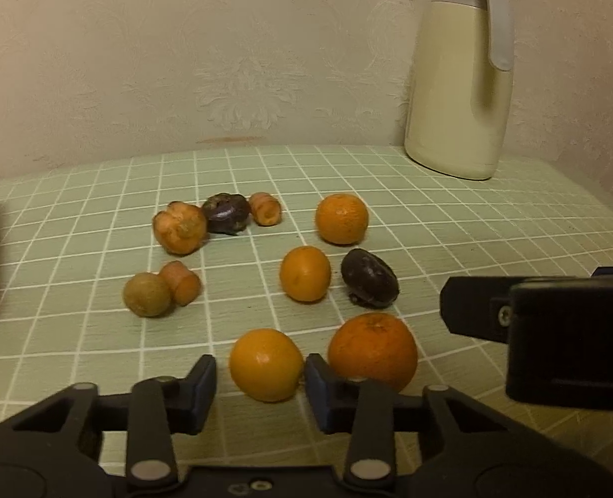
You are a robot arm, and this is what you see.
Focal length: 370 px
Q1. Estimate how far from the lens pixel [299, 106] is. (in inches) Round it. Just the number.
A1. 18

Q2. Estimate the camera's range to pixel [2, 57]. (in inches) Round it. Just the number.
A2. 12

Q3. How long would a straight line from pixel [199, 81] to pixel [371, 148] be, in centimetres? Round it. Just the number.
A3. 24

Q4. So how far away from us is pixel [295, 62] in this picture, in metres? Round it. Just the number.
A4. 0.43

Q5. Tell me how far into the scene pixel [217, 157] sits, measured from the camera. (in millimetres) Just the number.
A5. 408

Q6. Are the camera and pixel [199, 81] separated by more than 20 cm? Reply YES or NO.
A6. YES.

